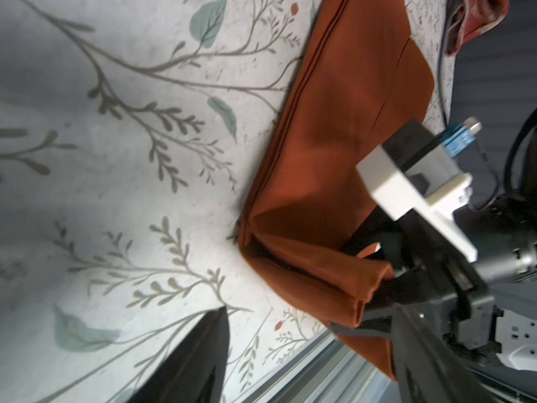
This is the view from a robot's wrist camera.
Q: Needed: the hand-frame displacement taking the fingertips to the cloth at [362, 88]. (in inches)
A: 2.1 in right, 1.4 in up and 8.0 in forward, relative to the hand.
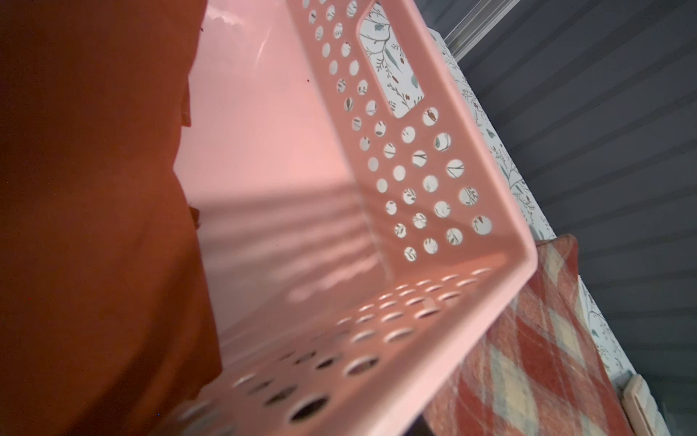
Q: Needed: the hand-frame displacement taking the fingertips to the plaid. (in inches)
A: 5.9 in right, 4.7 in down and 2.3 in forward, relative to the hand.
